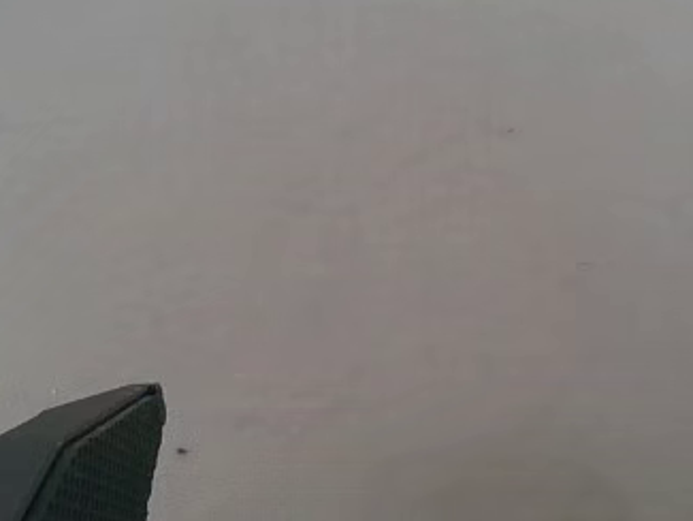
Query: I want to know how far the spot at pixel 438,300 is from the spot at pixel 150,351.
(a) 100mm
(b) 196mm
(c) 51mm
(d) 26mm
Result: c
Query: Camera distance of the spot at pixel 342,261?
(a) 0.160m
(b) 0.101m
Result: a
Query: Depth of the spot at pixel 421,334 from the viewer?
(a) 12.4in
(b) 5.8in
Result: b
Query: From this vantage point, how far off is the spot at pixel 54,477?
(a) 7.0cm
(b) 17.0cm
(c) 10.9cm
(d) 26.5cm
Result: a
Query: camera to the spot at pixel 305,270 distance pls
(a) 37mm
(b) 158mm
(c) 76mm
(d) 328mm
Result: b
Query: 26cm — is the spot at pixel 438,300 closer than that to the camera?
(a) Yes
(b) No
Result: a
